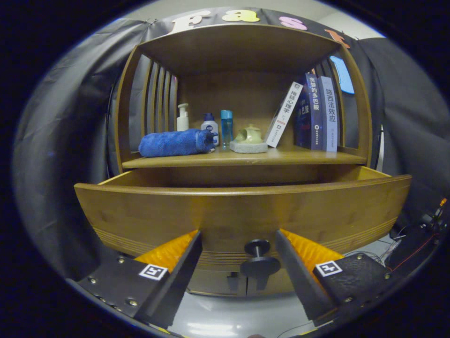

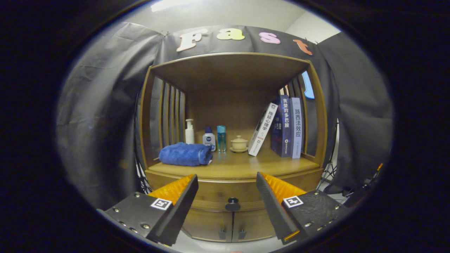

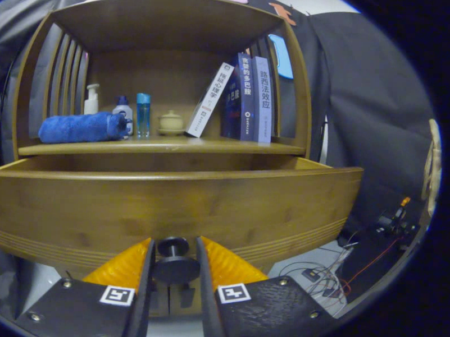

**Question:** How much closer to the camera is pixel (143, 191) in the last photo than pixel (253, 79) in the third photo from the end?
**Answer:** 39.8 cm

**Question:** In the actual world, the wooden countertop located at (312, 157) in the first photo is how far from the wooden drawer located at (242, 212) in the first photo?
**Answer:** 20.4 cm

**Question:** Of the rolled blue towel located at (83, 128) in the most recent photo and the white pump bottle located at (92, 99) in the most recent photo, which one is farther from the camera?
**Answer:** the white pump bottle

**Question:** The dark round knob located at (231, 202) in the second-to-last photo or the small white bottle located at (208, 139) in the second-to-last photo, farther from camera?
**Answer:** the small white bottle

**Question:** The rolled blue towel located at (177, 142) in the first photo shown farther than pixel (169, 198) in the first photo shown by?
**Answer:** 18.4 cm

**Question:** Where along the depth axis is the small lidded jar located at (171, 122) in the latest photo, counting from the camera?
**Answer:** 48.2 cm

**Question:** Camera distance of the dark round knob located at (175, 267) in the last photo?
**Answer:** 11.2 cm

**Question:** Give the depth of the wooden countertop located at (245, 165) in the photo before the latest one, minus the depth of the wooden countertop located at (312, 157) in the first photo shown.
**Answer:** 9.4 cm

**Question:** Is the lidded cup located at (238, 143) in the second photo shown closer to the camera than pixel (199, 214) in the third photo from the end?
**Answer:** nope

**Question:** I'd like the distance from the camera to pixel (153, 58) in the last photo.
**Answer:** 50.1 cm

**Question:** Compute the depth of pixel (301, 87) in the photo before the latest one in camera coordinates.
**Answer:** 34.3 cm

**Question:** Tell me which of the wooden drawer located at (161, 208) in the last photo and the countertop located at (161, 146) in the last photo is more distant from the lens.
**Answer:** the countertop

